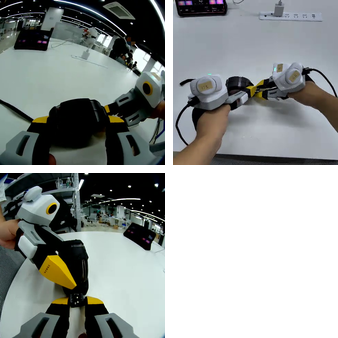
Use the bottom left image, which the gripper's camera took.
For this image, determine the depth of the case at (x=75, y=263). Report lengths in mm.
109 mm
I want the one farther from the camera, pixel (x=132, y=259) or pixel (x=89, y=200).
pixel (x=89, y=200)
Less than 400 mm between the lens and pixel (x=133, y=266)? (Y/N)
Y
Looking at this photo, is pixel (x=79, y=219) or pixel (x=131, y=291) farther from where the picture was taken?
pixel (x=79, y=219)
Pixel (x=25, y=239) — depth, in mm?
69 mm
